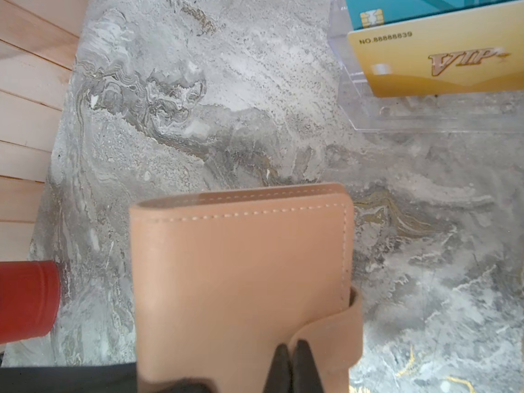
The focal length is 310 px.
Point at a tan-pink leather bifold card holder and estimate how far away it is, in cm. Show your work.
Position in the image: (242, 259)
Opposite edges: (136, 334), (361, 317)
Apparent size = sqrt((361 - 136)^2 + (334 - 317)^2) = 226 px
Actual size: about 7.3 cm
Distance from the camera = focal length * actual size / apparent size = 310 * 7.3 / 226 = 10.0 cm
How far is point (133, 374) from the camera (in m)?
0.10
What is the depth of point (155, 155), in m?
0.32
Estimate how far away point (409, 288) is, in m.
0.17
